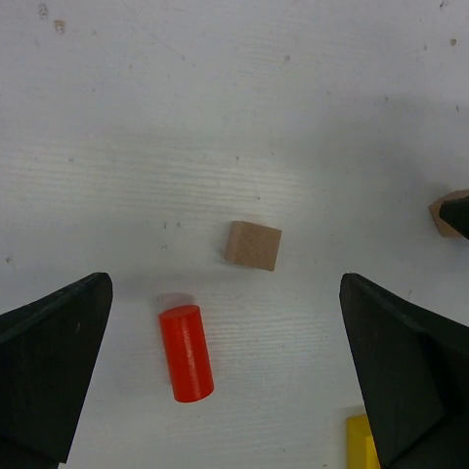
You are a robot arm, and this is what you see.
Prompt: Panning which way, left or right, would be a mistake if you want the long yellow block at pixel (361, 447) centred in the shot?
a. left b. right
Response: a. left

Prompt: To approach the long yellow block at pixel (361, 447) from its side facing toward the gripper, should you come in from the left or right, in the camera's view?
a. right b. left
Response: b. left

